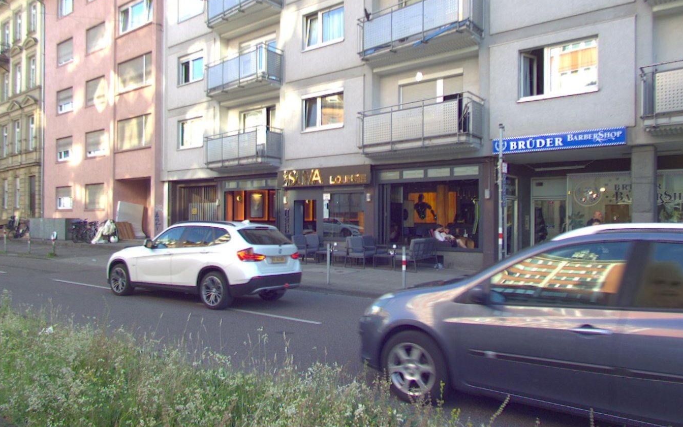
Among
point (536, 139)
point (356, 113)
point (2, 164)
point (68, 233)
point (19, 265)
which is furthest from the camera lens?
point (2, 164)

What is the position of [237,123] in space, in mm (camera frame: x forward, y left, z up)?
(20652, 4300, 3600)

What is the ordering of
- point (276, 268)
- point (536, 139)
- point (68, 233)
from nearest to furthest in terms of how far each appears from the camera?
point (276, 268), point (536, 139), point (68, 233)

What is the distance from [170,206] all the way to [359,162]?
1077cm

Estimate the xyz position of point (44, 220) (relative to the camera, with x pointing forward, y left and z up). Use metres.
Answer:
(28.65, 17.50, -0.42)

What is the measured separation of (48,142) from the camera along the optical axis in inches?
1202

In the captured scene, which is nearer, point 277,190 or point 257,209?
point 277,190

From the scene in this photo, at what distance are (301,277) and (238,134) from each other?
1352cm

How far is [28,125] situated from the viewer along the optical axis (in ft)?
106

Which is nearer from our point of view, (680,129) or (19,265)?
(680,129)

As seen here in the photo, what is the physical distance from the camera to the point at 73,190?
28451mm

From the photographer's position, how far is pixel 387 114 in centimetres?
1485

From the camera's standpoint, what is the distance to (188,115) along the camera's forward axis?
71.5 feet

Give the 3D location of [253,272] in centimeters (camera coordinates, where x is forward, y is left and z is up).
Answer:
(818, 144, -93)

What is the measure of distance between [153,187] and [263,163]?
7728 mm

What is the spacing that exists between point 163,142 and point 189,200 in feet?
9.49

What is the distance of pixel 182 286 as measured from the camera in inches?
355

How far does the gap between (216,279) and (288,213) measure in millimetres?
9952

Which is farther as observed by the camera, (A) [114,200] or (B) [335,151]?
(A) [114,200]

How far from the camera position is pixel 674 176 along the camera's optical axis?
16036 mm

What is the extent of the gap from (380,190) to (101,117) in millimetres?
18141

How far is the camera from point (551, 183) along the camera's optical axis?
53.7 feet

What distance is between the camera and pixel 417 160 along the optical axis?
1520cm
